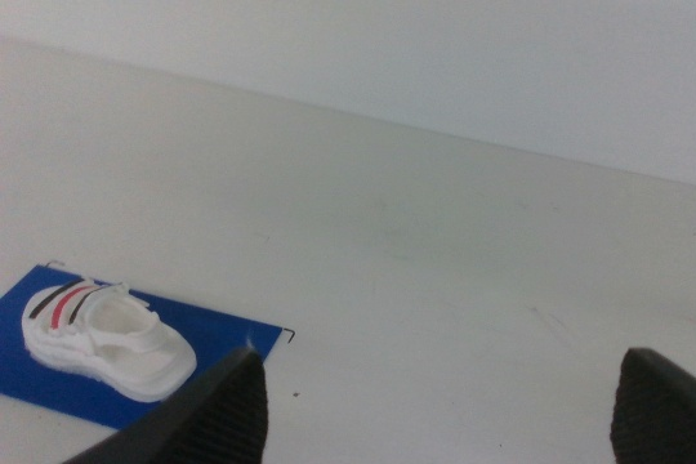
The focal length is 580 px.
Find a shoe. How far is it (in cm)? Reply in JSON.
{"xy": [111, 342], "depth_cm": 35.2}
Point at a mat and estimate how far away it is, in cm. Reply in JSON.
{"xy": [221, 328], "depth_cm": 40.9}
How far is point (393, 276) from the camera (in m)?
0.46
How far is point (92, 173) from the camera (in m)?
0.53
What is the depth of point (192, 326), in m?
0.41
